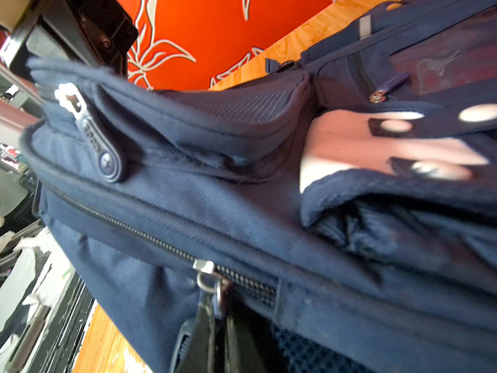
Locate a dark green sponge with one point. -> No dark green sponge in view, so I can't say.
If I wanted my jaws lined up with the silver zip slider located at (x=203, y=268), how far would I slide sideways, in cm? Answer in a sentence. -> Laterally, the silver zip slider located at (x=203, y=268) lies away from the gripper tips by 0.5 cm to the left.
